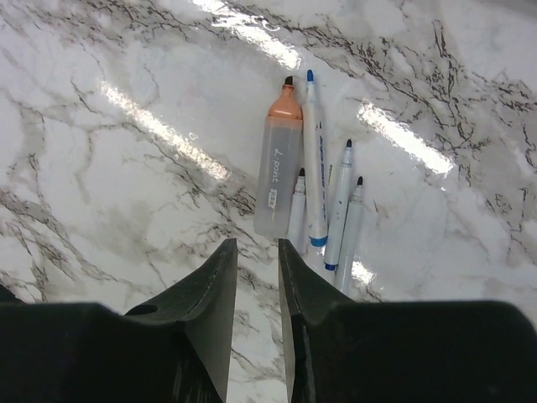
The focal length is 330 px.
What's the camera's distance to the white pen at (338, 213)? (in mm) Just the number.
219
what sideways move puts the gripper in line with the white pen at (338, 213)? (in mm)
51 right
